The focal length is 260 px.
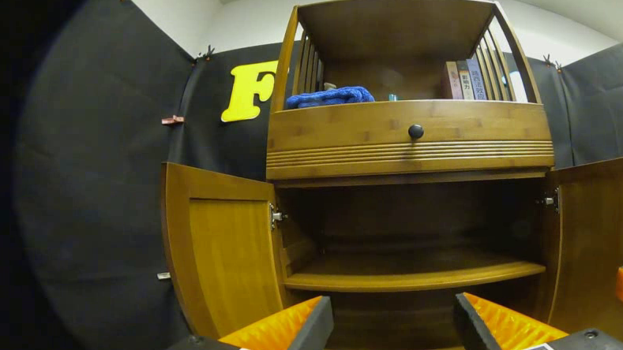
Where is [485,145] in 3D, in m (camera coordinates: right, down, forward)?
(0.296, -0.063, 0.360)

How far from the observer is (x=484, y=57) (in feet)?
1.929

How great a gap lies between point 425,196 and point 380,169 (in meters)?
0.393

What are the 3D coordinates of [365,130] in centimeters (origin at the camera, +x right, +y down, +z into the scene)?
(9.4, -9.1, 43.9)

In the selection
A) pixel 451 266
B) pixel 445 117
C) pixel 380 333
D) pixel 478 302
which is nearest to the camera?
pixel 478 302

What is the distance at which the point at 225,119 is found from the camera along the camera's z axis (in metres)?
1.025

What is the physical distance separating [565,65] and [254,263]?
171.8 centimetres

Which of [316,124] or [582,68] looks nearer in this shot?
[316,124]

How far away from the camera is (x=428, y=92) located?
798 mm

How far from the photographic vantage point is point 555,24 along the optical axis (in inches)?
30.94

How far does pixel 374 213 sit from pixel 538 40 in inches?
59.36

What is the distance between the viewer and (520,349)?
0.048 meters

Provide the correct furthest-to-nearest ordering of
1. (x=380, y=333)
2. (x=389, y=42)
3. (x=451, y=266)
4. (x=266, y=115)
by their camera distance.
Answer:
1. (x=266, y=115)
2. (x=389, y=42)
3. (x=380, y=333)
4. (x=451, y=266)

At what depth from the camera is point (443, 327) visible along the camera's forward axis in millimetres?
547

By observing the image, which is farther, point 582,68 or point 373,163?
point 582,68

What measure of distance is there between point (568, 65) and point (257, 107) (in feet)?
5.376

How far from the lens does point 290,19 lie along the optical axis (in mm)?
586

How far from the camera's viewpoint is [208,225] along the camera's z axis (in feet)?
0.896

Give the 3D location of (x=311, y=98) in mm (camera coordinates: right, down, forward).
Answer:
(-8, -190, 541)

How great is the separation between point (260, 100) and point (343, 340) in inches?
40.43

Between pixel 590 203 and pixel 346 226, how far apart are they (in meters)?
0.673

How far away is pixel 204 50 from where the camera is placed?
119.0 cm

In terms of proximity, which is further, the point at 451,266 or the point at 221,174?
the point at 451,266
